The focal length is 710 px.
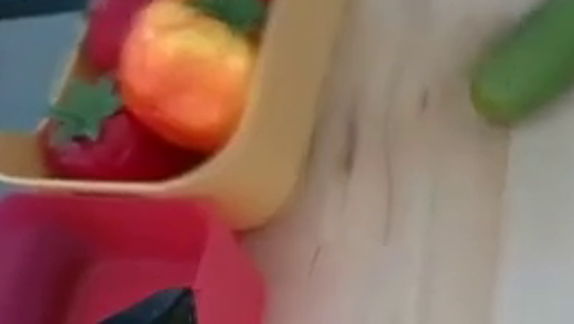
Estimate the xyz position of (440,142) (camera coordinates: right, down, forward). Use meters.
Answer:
(0.075, -0.009, 0.336)

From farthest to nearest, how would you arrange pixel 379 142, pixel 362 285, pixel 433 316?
pixel 379 142, pixel 362 285, pixel 433 316

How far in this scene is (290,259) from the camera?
13.43 inches

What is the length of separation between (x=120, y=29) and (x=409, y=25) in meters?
0.15

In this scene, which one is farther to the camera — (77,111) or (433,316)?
(77,111)

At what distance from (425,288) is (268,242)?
0.279 ft

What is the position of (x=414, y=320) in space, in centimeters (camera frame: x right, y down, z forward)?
(5.6, 6.9, 30.0)

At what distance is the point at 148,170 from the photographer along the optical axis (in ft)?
1.12

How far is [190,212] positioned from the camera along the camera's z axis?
0.30 meters

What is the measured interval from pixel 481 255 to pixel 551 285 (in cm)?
3.3

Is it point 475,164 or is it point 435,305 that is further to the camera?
point 475,164

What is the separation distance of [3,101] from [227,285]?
1.72 meters

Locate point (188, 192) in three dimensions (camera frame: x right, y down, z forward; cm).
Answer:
(-3.9, 1.3, 29.3)

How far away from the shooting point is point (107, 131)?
1.115 ft

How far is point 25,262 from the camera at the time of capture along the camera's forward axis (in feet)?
1.17

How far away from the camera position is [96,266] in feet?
1.25

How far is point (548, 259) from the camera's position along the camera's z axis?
28.7 cm

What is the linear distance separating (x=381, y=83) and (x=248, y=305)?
0.438ft

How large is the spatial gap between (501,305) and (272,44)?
0.15 meters

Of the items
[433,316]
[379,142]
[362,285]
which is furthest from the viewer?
[379,142]

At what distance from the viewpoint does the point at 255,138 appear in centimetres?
30.3

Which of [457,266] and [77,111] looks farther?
[77,111]

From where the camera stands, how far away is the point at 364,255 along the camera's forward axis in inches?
12.81
